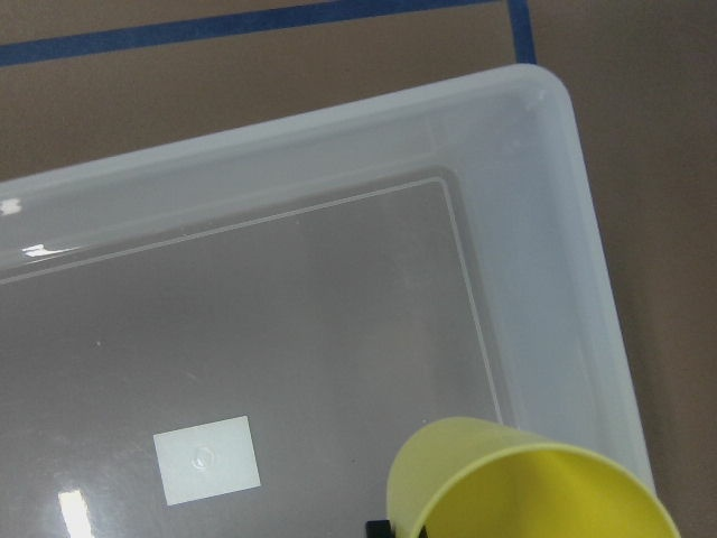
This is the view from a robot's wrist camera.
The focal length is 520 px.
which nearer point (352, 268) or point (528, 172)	point (528, 172)
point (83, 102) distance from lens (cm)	24.4
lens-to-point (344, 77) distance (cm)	25.2
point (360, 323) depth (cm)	25.2
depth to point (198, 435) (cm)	24.8
